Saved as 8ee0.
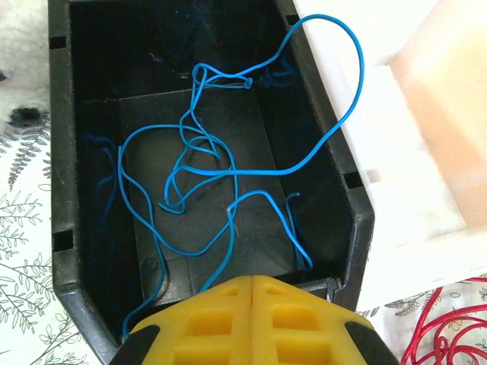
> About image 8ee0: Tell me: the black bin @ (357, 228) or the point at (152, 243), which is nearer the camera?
The black bin @ (357, 228).
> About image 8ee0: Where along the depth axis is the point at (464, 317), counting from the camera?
179 mm.
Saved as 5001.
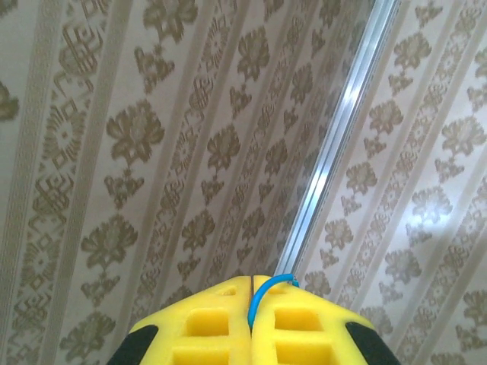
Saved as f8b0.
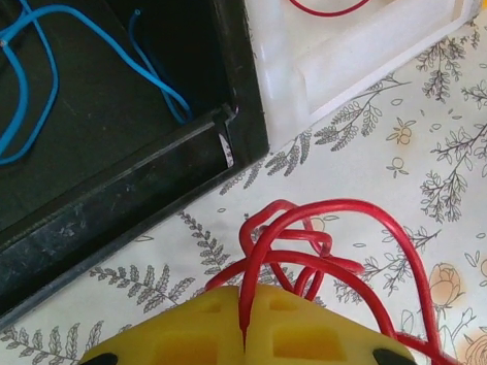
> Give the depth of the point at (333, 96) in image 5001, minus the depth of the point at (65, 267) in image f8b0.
493 mm.
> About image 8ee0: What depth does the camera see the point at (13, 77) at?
159 mm.
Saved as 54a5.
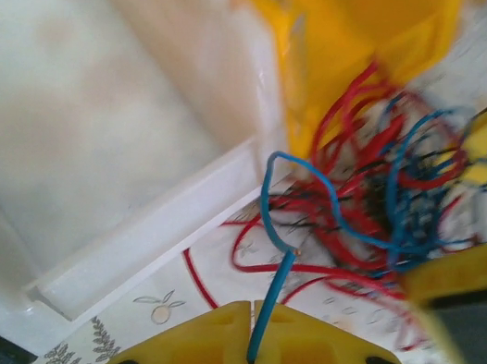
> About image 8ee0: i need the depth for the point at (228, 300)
75 mm.
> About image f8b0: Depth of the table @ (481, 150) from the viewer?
200 mm.
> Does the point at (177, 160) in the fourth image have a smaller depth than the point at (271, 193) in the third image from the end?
Yes.
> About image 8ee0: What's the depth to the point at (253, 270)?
179 mm.
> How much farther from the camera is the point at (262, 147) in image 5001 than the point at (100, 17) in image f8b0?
336 mm.
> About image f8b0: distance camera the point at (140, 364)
63 mm.
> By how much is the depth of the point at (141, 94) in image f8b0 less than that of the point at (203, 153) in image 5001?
242 mm.
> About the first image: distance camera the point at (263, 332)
61 mm.
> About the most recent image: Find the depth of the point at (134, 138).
178 mm.
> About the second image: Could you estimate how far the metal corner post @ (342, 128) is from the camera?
639 mm.
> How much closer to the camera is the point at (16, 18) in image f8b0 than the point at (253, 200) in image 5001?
384 mm.
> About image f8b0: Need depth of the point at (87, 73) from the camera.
156 mm.
